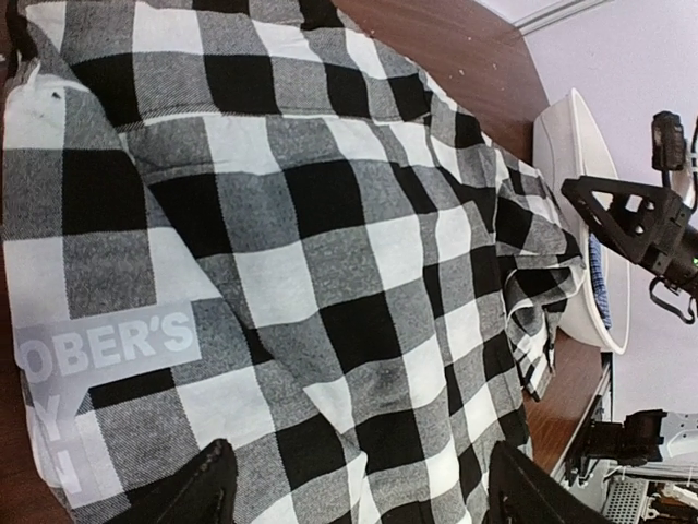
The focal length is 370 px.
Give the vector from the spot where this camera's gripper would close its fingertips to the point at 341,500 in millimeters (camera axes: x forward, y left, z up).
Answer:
(89, 10, -76)

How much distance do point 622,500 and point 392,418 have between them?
904mm

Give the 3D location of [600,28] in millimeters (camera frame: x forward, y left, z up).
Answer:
(486, -460, 463)

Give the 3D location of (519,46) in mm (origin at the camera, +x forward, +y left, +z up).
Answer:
(529, -289, 405)

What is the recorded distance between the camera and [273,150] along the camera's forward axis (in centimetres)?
18.1

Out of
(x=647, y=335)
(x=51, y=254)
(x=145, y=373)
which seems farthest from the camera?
(x=647, y=335)

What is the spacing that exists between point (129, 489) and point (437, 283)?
23.1cm

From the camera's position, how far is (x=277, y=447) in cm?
15.8

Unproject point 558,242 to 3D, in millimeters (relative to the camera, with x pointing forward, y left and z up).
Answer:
(308, -188, 28)

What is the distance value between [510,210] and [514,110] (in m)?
0.225

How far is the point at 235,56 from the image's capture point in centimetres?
17.0

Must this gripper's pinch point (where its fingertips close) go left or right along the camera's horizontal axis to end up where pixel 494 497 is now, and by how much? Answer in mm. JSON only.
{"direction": "right", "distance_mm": 37}

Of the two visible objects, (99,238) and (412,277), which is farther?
(412,277)

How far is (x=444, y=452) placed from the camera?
22.8 centimetres

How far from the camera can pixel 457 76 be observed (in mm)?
353

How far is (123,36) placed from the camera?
0.132 meters

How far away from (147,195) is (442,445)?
230 mm

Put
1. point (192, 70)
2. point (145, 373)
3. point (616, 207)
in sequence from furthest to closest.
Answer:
point (616, 207) > point (192, 70) > point (145, 373)

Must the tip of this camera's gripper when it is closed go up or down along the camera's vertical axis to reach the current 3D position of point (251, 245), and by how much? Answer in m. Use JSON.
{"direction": "up", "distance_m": 0.066}

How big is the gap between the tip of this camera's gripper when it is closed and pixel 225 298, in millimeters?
106

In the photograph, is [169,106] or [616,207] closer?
[169,106]

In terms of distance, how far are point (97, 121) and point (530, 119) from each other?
545mm

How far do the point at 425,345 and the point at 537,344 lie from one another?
0.654ft

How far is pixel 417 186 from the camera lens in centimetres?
25.1

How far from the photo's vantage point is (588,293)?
322 mm

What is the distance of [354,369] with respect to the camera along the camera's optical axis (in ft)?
0.683

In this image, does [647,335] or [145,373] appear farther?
[647,335]
